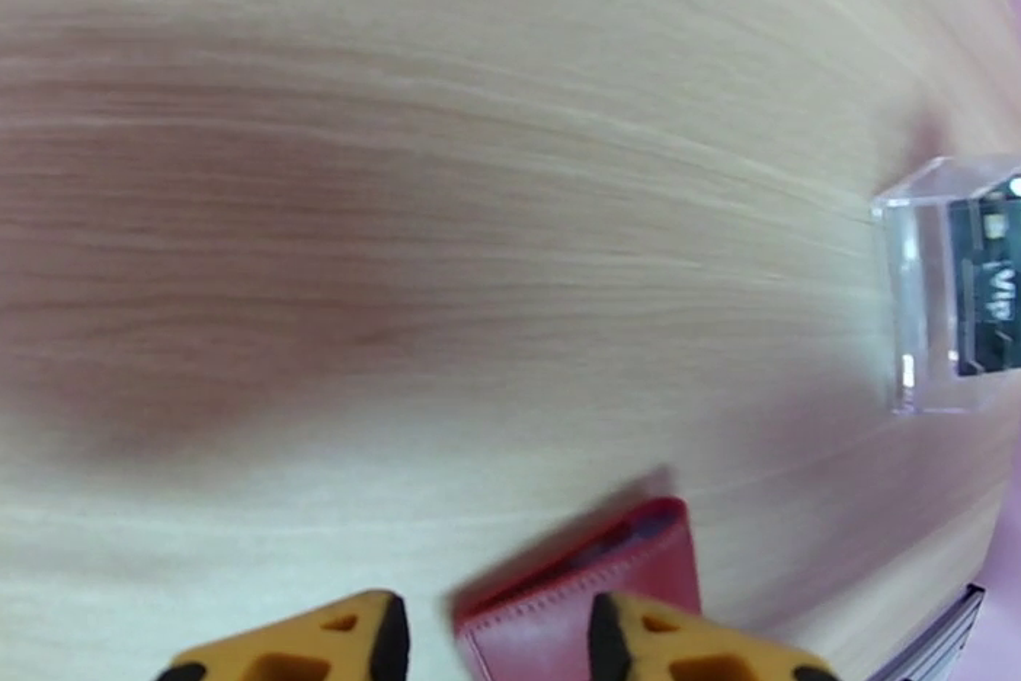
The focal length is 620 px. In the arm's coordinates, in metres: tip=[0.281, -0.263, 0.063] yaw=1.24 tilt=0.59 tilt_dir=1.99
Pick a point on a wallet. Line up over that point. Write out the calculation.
Wallet: pixel (521, 632)
Spot straight below the gripper: (392, 499)
Gap right in the image ≈ 0.030 m
Gap up in the image ≈ -0.041 m
Image right, in the arm's axes = (cos(yaw), sin(yaw)) = (cos(1.24), sin(1.24)) = (0.325, 0.946)
Image up, in the arm's axes = (-sin(yaw), cos(yaw)) = (-0.946, 0.325)
Move = gap right × image right + gap up × image up = 0.030 × (0.325, 0.946) + (-0.041) × (-0.946, 0.325) = (0.049, 0.015) m
Target = tip + move = (0.281, -0.263) + (0.049, 0.015) = (0.330, -0.248) m
Distance to move = √(0.049² + 0.015²) = 0.051 m
Already lined up (within 0.02 m)? 0.051 ≥ 0.02, so no
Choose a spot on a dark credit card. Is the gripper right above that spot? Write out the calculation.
Dark credit card: pixel (998, 236)
Spot straight below the gripper: (392, 499)
Gap right in the image ≈ 0.257 m
Gap up in the image ≈ 0.077 m
Image right, in the arm's axes = (cos(yaw), sin(yaw)) = (cos(1.24), sin(1.24)) = (0.325, 0.946)
Image up, in the arm's axes = (-sin(yaw), cos(yaw)) = (-0.946, 0.325)
Move = gap right × image right + gap up × image up = 0.257 × (0.325, 0.946) + 0.077 × (-0.946, 0.325) = (0.011, 0.268) m
Target = tip + move = (0.281, -0.263) + (0.011, 0.268) = (0.292, 0.005) m
Distance to move = √(0.011² + 0.268²) = 0.268 m
Lined up (within 0.02 m)? 0.268 ≥ 0.02, so no
